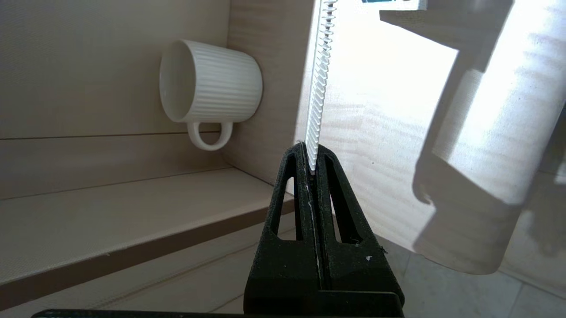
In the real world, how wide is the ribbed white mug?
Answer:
11.9 cm
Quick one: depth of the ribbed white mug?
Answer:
30.7 cm
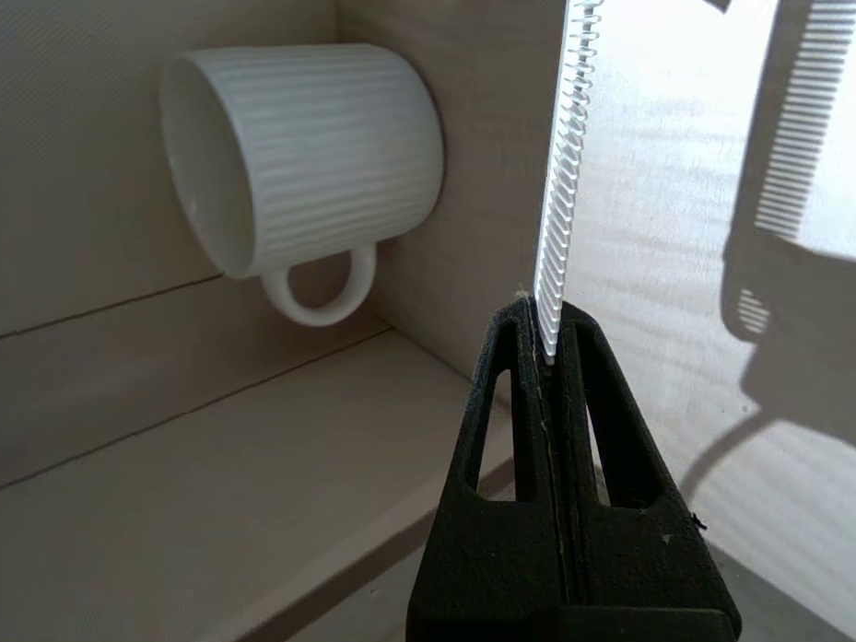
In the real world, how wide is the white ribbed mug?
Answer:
12.2 cm
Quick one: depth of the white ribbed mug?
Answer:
23.1 cm
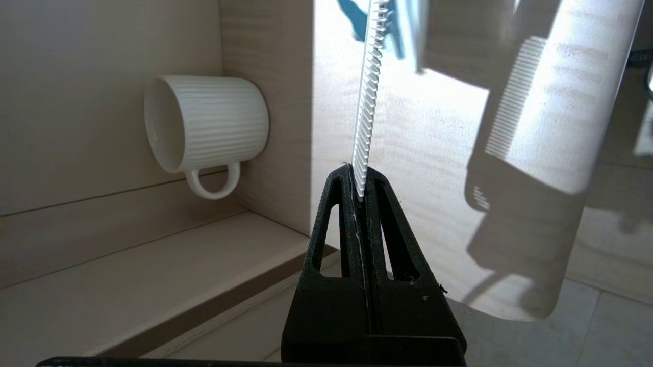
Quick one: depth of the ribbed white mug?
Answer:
30.1 cm
